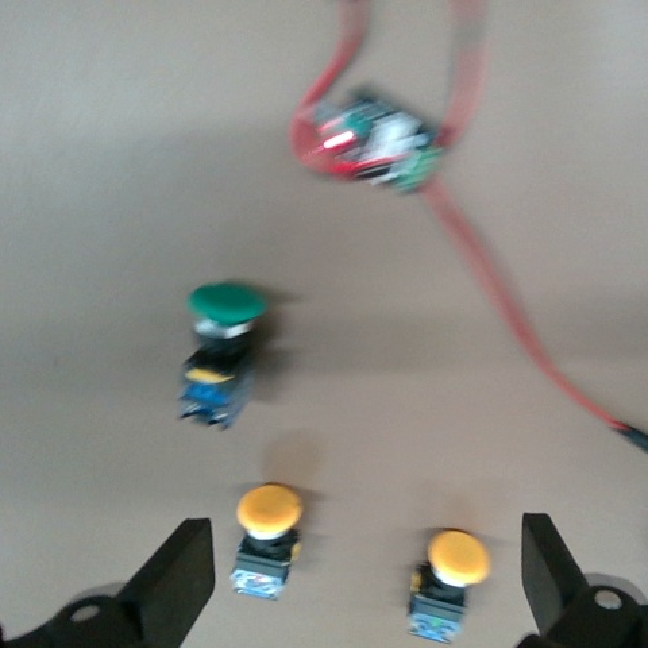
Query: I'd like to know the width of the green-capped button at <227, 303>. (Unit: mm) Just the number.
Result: 40
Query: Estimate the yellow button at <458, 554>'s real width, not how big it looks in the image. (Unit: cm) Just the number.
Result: 4
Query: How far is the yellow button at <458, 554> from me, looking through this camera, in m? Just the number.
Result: 0.35
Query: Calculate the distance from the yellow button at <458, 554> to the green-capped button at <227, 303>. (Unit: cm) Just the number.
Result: 22
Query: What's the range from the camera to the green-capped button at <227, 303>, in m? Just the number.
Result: 0.28
